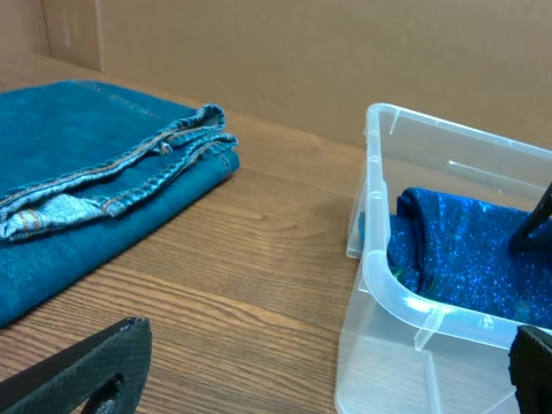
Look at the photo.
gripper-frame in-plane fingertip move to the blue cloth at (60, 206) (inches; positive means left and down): [7.6, 1.7]
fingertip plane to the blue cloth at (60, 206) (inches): 6.6
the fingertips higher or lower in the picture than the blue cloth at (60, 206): lower
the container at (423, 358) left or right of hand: right
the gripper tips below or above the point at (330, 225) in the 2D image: below
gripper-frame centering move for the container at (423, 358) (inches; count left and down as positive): [-1.8, 2.7]
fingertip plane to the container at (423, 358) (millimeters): 56
